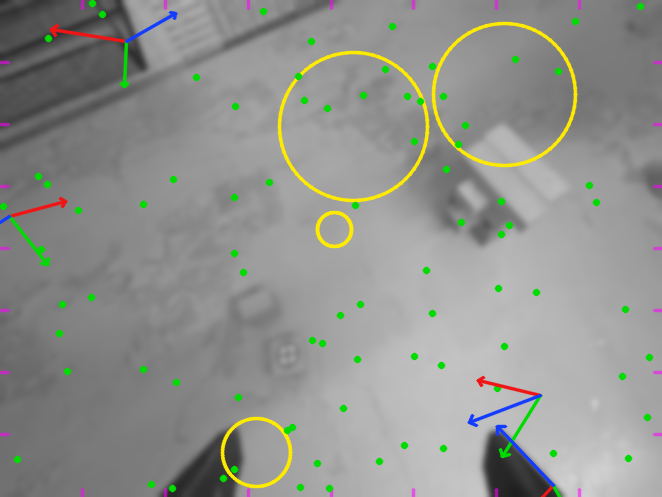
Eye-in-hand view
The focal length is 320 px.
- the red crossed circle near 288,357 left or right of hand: left
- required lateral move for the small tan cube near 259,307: left
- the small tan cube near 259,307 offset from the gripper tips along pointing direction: 0.181 m
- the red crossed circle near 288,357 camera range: 0.293 m
